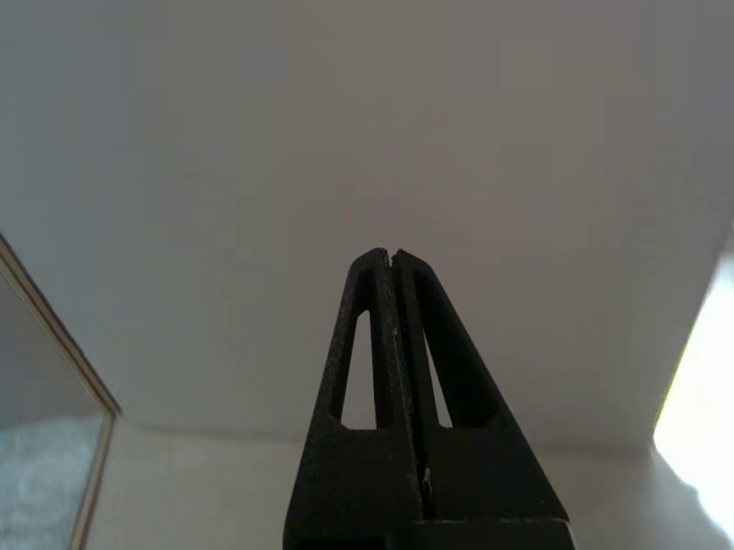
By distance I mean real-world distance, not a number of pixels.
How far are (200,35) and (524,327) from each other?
1.738 feet

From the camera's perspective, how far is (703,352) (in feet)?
3.284

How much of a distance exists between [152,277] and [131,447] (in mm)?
427

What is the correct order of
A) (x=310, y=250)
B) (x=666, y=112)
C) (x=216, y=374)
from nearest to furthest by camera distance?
(x=666, y=112)
(x=310, y=250)
(x=216, y=374)

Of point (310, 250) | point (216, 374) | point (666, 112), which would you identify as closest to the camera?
point (666, 112)

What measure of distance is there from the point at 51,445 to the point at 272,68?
87.7cm

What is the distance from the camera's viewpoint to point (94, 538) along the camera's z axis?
0.868 m

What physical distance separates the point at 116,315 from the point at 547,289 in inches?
25.23

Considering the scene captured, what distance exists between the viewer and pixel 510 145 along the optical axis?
0.570 m

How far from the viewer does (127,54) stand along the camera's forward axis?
0.556m

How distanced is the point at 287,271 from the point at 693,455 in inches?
27.97

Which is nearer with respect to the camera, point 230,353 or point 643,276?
point 643,276

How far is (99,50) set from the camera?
555 millimetres

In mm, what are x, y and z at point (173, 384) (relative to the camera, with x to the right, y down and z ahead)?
(-340, 193, 919)

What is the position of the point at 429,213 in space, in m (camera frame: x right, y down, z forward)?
(0.073, -0.072, 0.635)

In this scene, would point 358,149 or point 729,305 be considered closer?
point 358,149

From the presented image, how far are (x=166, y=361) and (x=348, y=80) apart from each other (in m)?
0.576

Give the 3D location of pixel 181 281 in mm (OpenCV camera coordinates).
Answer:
(-267, 11, 758)

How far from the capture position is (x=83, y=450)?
0.984 metres

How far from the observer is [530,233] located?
0.635 meters

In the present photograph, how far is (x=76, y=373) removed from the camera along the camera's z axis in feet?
3.146

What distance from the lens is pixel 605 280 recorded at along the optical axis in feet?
2.186

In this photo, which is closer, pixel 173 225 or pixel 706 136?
pixel 706 136
